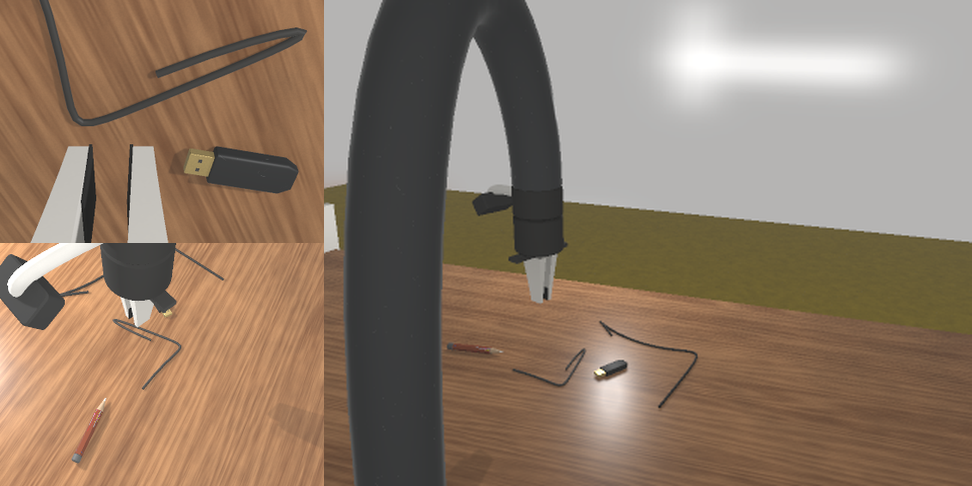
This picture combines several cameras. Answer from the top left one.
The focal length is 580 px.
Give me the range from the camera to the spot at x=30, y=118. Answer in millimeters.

Its depth is about 265 millimeters.

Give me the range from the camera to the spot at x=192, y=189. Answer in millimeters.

Its depth is about 294 millimeters.

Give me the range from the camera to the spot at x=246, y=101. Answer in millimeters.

Its depth is about 264 millimeters.

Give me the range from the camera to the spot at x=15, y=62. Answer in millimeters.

Its depth is about 248 millimeters.

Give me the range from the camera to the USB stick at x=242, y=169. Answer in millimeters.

Its depth is about 277 millimeters.

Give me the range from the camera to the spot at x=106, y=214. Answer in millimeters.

Its depth is about 302 millimeters.

